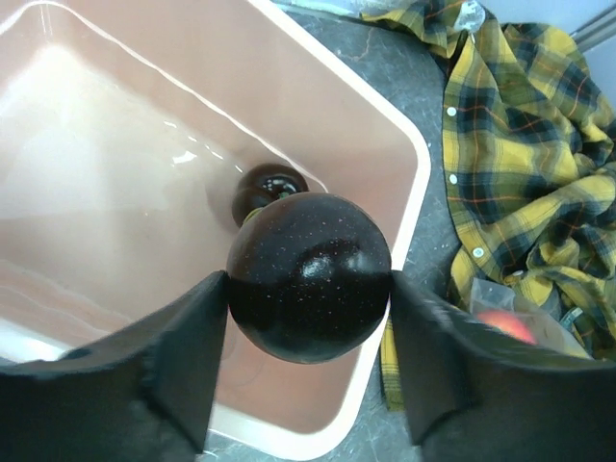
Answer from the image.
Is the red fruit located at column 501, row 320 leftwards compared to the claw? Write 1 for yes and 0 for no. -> 0
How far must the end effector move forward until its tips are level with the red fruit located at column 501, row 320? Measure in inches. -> 3.5 inches
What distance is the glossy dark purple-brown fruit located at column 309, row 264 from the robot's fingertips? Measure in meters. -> 0.028 meters
